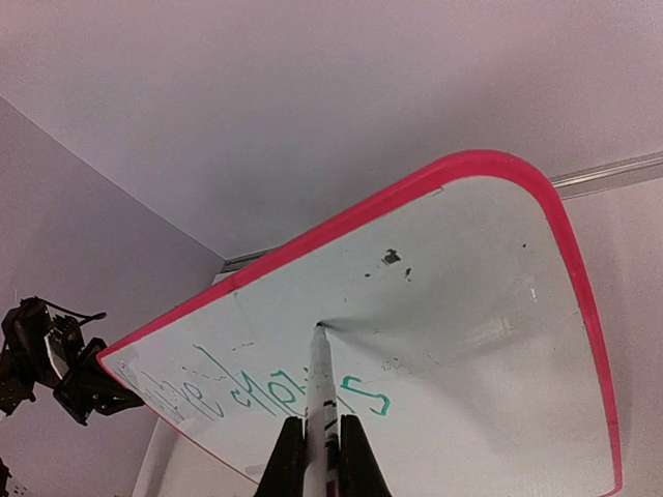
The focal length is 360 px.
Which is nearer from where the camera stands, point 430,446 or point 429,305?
point 429,305

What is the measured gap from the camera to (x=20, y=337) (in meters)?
0.33

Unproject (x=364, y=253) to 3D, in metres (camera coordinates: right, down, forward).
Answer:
(0.013, 0.001, 0.112)

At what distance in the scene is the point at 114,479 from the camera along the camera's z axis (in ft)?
2.19

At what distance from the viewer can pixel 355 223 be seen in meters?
0.11

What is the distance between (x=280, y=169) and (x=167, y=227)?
48.6 centimetres

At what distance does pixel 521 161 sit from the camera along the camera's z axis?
0.08 meters

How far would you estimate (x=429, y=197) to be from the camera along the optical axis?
0.09 metres

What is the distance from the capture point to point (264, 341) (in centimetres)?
16.3

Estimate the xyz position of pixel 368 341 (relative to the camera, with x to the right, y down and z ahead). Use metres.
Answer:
(0.018, 0.036, 0.137)

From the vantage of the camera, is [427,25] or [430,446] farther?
[427,25]

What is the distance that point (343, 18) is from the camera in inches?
13.18

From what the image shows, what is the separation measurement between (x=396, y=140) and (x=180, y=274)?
2.331 ft

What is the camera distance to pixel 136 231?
85.8cm

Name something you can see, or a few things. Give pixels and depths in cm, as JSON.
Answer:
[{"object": "board", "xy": [477, 300], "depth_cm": 10.6}, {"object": "white marker", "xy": [317, 388], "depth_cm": 10.4}]

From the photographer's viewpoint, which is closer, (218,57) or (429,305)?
(429,305)

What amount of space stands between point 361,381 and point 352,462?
9.1 centimetres

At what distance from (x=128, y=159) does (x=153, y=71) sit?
0.31m
